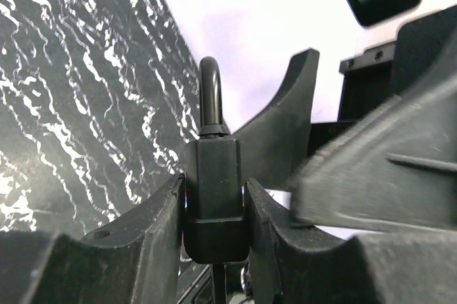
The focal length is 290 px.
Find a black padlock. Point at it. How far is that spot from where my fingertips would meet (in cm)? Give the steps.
Where the fingertips would meet: at (214, 183), depth ≈ 14.9 cm
Black padlock: at (212, 173), depth ≈ 10.8 cm
Ahead = object depth − fingertip depth = 10.8 − 14.9 = -4.1 cm
Right of the fingertips ≈ 0.0 cm
Down from the fingertips ≈ -0.9 cm
Distance = √(ahead² + right² + down²) = √((-4.1)² + 0.0² + (-0.9)²) = 4.2 cm
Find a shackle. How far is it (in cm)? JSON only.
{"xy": [210, 94], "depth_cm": 11.4}
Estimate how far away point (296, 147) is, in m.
0.190
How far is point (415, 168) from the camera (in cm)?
9.2
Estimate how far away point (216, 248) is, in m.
0.109
